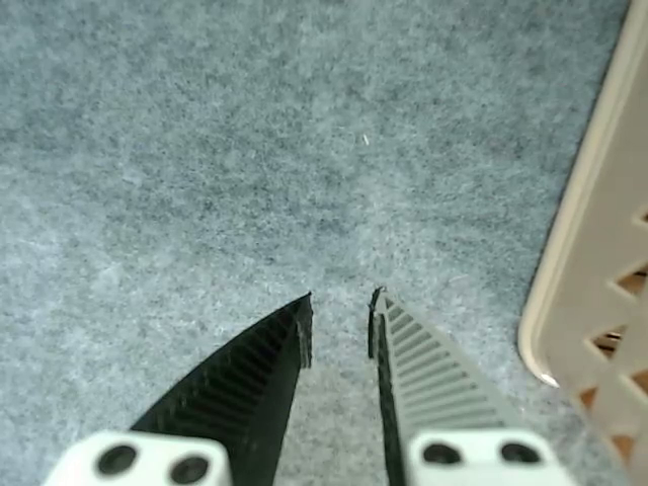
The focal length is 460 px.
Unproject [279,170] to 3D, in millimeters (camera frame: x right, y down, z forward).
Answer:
(-12, -20, 124)

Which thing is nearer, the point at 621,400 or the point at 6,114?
the point at 621,400

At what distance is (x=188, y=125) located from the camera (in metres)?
0.122

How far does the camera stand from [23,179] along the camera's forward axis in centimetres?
12.8

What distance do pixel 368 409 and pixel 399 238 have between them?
0.185 feet

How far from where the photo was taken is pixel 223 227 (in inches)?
5.09

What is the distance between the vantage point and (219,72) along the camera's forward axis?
0.118m

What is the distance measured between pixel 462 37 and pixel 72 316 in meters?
0.135

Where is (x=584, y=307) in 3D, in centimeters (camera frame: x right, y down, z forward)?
(6.3, 1.5, 11.1)

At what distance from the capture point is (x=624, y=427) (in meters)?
0.088

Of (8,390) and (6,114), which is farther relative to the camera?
(8,390)

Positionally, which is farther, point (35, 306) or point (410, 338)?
point (35, 306)

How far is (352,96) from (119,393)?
0.115 meters

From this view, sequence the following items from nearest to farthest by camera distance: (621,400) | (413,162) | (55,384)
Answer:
1. (621,400)
2. (413,162)
3. (55,384)

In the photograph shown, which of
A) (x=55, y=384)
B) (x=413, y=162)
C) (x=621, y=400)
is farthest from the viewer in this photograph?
(x=55, y=384)

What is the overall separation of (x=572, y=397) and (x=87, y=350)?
13.6 cm

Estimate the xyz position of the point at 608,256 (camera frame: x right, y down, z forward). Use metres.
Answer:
(0.066, 0.003, 0.106)

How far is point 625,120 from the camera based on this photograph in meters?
0.111

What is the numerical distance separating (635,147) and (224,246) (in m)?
0.106

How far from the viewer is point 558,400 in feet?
0.461

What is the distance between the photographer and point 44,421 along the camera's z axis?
0.492 feet

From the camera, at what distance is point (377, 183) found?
4.90 inches

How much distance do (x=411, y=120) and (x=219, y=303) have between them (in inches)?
2.96
